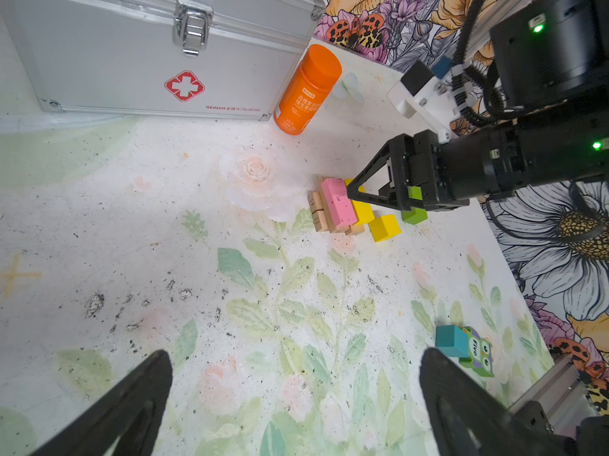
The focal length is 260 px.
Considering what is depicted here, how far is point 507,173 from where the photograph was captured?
0.214m

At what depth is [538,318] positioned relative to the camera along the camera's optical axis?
61.6 cm

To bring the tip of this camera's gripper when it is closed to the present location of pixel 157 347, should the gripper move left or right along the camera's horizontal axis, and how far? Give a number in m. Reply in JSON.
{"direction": "left", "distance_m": 0.125}

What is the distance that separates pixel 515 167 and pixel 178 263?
0.309 m

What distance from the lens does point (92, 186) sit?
0.240 meters

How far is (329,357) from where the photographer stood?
0.299 metres

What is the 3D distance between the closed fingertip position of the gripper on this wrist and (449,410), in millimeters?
51

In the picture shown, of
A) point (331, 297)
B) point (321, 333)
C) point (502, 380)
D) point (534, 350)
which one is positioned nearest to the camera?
point (321, 333)

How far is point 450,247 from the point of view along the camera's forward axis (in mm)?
501

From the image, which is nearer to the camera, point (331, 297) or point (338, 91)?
point (331, 297)

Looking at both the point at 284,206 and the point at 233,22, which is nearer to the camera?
the point at 233,22

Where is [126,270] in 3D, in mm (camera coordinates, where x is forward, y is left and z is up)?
(231, 163, -36)

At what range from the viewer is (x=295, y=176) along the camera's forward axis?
371 millimetres

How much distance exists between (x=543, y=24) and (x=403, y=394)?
0.359m

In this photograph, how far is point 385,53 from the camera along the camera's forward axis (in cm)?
67.3

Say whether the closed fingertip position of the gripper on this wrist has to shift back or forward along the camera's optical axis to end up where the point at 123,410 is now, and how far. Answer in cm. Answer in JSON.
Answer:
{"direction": "back", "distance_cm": 2.6}

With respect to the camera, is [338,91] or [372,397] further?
[338,91]

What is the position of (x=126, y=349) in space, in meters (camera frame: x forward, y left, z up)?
(0.212, 0.148, -0.094)

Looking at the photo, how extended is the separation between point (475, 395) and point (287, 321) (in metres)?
0.232

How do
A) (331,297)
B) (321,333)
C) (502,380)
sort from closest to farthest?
(321,333) < (331,297) < (502,380)

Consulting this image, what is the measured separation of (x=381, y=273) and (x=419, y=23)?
1.966ft

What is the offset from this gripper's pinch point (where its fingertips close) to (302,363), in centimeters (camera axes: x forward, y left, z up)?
(18.6, -0.1, -8.8)

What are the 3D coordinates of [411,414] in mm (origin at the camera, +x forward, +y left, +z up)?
(327, -131, -215)

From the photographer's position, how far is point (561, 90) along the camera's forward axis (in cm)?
17.5

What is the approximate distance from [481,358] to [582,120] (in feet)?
1.128

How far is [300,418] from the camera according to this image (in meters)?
0.262

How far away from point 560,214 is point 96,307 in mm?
820
